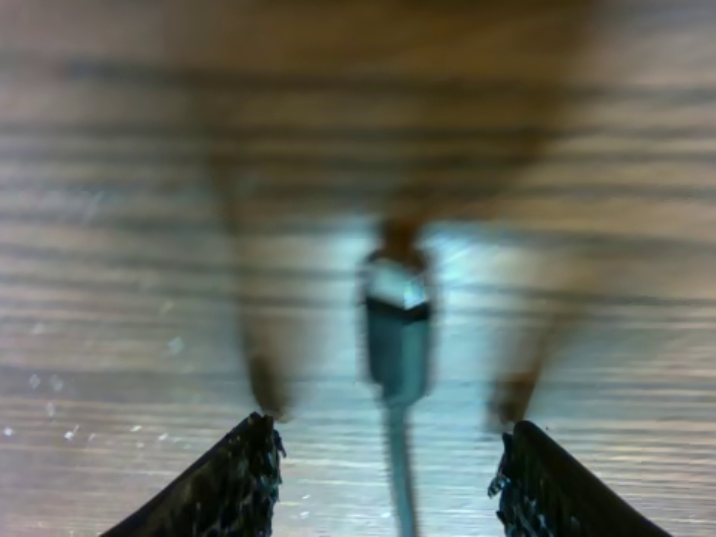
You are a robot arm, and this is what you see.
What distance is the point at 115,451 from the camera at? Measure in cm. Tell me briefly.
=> The point at 115,451 sits about 11.8 centimeters away.
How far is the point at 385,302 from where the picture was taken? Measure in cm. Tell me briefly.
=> About 7.6 centimeters from the camera.
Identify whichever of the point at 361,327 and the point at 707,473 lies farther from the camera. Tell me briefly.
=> That would be the point at 707,473.
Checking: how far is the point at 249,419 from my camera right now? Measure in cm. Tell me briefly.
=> Roughly 9.0 centimeters from the viewpoint.
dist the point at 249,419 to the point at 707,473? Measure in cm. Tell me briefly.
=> ~10.3 centimeters
